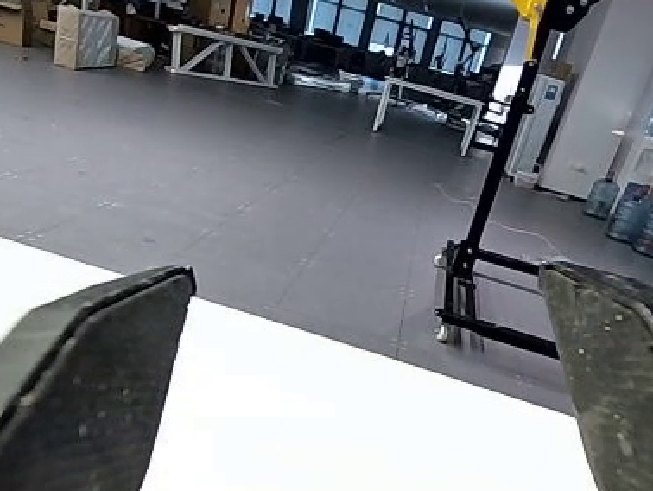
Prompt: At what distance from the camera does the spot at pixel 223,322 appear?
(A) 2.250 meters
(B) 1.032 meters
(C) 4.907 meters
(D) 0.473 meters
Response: (D) 0.473 meters

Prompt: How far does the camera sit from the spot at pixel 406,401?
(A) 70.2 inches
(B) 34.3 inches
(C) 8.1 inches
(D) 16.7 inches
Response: (D) 16.7 inches

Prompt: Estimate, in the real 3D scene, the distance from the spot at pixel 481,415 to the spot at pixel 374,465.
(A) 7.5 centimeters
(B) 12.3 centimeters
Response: (B) 12.3 centimeters

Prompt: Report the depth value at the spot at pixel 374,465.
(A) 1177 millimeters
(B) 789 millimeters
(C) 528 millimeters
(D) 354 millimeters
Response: (D) 354 millimeters

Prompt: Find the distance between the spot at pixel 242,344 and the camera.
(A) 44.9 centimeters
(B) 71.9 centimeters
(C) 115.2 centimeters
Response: (A) 44.9 centimeters

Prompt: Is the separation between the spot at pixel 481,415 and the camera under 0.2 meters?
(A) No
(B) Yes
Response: (A) No

